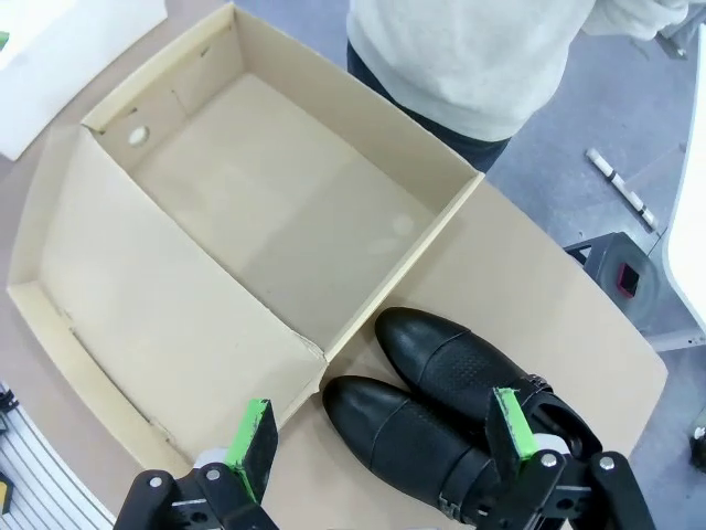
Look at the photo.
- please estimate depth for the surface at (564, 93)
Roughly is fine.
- 144 cm or so.
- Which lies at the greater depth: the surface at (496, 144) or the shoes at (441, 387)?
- That's the surface at (496, 144).
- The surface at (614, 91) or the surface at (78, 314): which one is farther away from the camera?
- The surface at (614, 91) is farther.
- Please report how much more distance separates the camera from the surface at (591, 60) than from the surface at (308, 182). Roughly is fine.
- About 106 cm.
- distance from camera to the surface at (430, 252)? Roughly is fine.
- Roughly 41 cm from the viewpoint.
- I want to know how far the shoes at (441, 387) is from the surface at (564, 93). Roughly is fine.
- ~167 cm
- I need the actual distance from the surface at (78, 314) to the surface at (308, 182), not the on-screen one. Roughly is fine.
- Best guess: 29 cm.
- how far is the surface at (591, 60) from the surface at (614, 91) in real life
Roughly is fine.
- Close to 19 cm.
